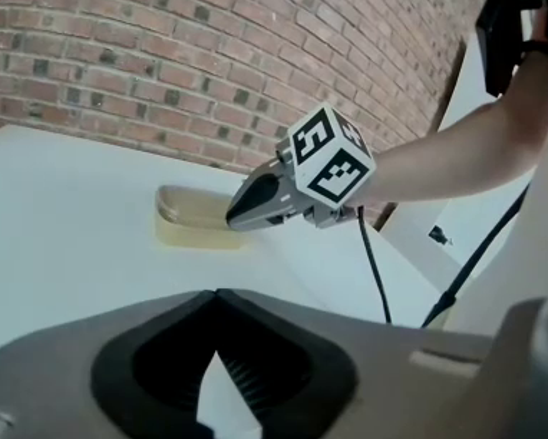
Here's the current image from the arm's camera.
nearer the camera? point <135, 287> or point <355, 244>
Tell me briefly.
Point <135, 287> is closer to the camera.
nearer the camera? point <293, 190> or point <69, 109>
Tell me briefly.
Point <293, 190> is closer to the camera.
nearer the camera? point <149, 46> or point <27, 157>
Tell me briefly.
Point <27, 157> is closer to the camera.
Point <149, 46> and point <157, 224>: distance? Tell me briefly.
I get 44.7 centimetres.
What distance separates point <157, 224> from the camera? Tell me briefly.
28.0 centimetres.
